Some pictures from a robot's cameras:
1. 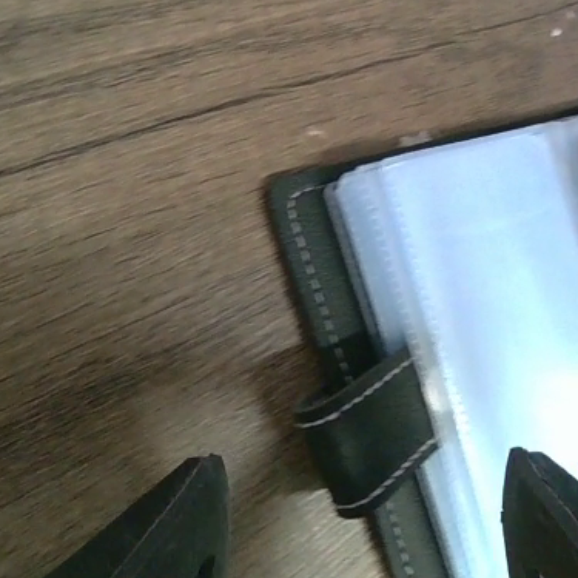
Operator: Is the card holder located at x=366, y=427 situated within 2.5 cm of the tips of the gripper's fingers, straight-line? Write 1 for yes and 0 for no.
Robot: 1
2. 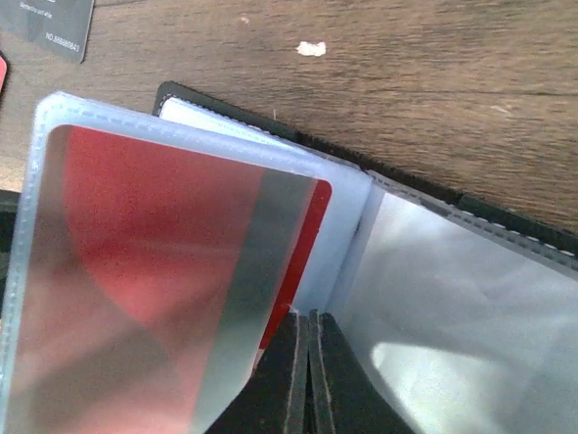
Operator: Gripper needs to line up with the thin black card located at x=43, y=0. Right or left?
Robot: left
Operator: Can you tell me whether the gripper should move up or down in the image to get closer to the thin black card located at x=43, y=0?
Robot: up
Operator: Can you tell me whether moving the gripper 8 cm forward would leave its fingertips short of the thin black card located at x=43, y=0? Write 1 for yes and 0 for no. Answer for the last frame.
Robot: 1
